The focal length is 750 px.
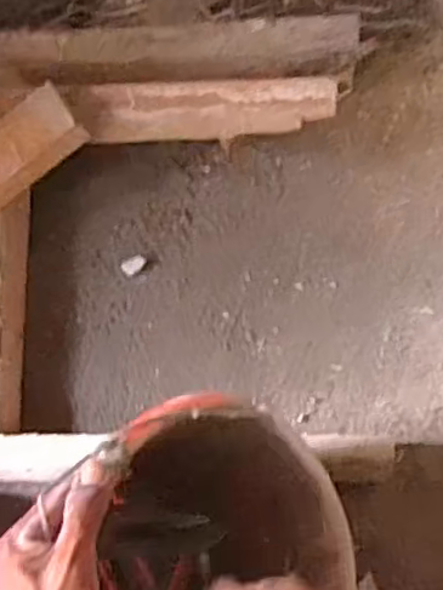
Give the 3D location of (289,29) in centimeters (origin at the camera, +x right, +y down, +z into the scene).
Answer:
(6.7, -26.7, 79.0)

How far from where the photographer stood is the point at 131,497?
61.9cm

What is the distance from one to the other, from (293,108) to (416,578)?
17.21 inches

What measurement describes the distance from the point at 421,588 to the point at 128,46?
59.5cm

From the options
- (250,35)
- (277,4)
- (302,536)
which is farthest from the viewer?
(277,4)

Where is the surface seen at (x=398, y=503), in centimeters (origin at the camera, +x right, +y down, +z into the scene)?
(16.3, 19.3, 69.3)

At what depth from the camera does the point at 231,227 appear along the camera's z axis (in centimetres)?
78.2

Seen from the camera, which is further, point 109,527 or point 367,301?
point 367,301

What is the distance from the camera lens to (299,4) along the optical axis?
2.924ft

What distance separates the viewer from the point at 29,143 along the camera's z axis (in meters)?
0.678

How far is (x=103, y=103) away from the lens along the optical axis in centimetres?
71.3

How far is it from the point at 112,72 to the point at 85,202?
0.139 metres

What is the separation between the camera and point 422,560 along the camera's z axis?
2.228 ft

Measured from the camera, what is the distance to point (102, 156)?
2.663ft

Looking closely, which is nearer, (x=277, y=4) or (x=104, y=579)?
(x=104, y=579)

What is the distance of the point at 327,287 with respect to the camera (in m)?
0.762

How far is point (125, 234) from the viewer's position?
30.62 inches

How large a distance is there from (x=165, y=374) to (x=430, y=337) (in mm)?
261

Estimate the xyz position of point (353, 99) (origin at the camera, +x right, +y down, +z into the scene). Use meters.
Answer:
(0.142, -0.210, 0.848)

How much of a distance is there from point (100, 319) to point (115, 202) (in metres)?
0.131

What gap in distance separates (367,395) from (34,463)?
0.320 m

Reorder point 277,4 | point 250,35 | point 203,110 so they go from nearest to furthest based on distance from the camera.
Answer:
1. point 203,110
2. point 250,35
3. point 277,4
